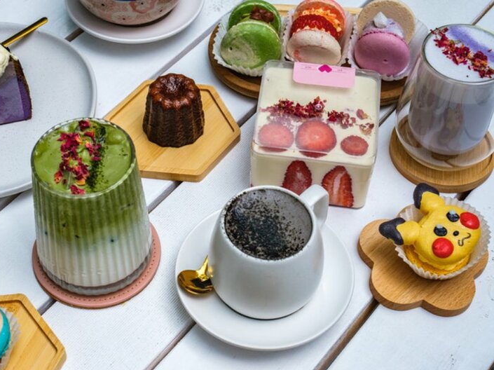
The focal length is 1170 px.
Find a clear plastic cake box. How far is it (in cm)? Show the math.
Location: (317, 134)
Edges: (261, 92), (370, 174)
Apparent size = √((370 - 261)² + (174 - 92)²) = 136 px
Actual size ≈ 11.4 cm
Distance from the camera = focal length × actual size / apparent size = 1170 × 11.4 / 136 = 98.1 cm
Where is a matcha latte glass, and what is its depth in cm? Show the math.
Location: (89, 207)
Edges: (78, 119), (100, 293)
Apparent size = √((100 - 78)² + (293 - 119)²) = 175 px
Actual size ≈ 13.1 cm
Distance from the camera = focal length × actual size / apparent size = 1170 × 13.1 / 175 = 87.6 cm
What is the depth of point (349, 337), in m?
0.93
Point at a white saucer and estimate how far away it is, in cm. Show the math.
Location: (269, 329)
Edges: (178, 293), (347, 303)
Apparent size = √((347 - 178)² + (303 - 293)²) = 169 px
Actual size ≈ 13.2 cm
Distance from the camera = focal length × actual size / apparent size = 1170 × 13.2 / 169 = 91.4 cm
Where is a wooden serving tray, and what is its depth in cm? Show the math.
Location: (255, 81)
Edges: (210, 62), (405, 80)
Apparent size = √((405 - 210)² + (80 - 62)²) = 196 px
Actual size ≈ 17.9 cm
Distance from the camera = focal length × actual size / apparent size = 1170 × 17.9 / 196 = 106.9 cm
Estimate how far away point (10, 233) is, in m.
0.99
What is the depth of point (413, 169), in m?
1.01
